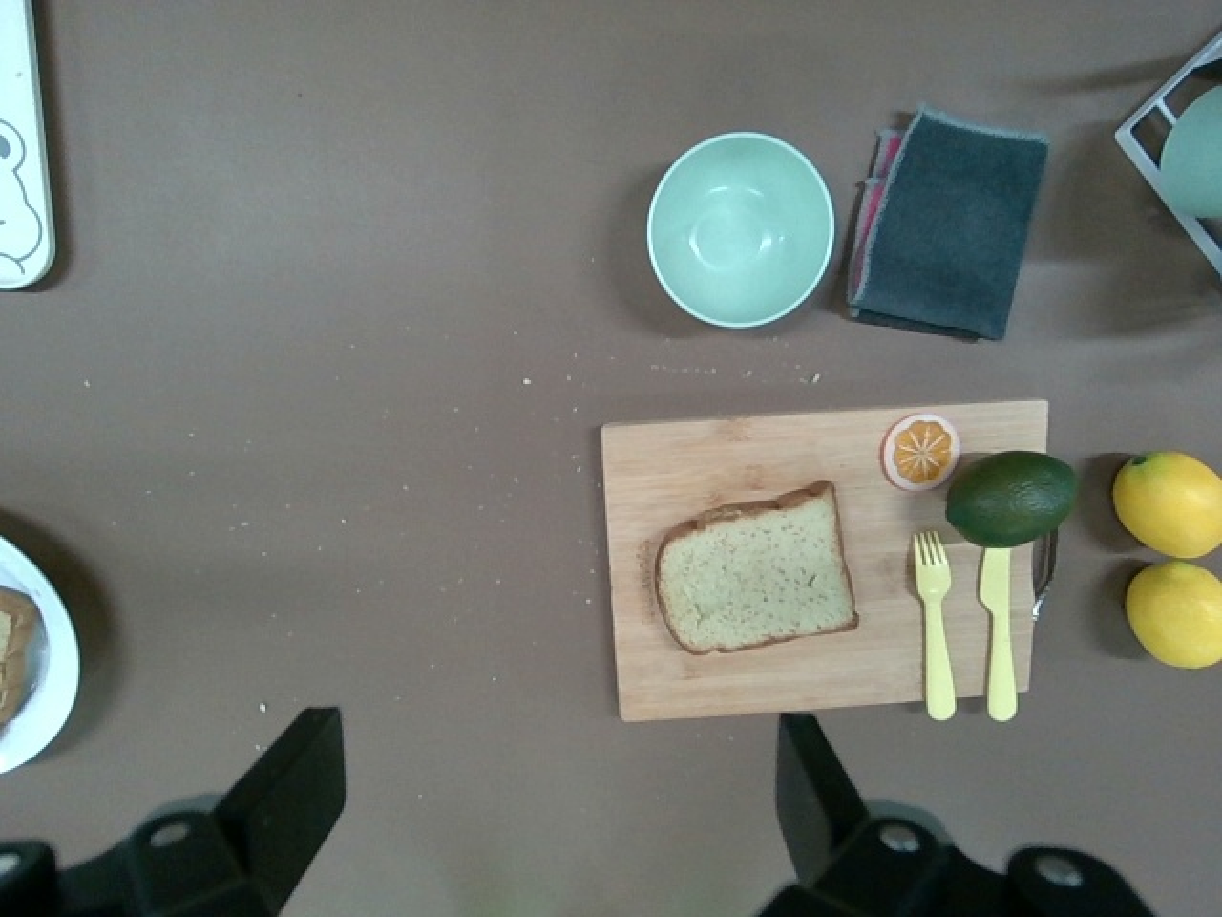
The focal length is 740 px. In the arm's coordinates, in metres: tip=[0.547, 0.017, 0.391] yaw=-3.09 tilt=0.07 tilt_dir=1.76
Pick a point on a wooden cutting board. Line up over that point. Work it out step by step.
Wooden cutting board: pixel (669, 469)
Where the gripper would land: (590, 443)
Offset right in the picture ≈ 0.057 m
Offset up in the picture ≈ -0.018 m
Picture right, in the arm's axes = (cos(yaw), sin(yaw)) = (cos(-3.09), sin(-3.09)) = (-0.999, -0.052)
Picture up, in the arm's axes = (-sin(yaw), cos(yaw)) = (0.052, -0.999)
Move = offset right × picture right + offset up × picture up = 0.057 × (-0.999, -0.052) + (-0.018) × (0.052, -0.999) = (-0.058, 0.015) m
New position = tip + move = (0.547, 0.017) + (-0.058, 0.015) = (0.489, 0.032) m
Length of the move = √((-0.058)² + 0.015²) = 0.060 m
Lined up to begin with (within 0.02 m)? 0.060 ≥ 0.02, so no
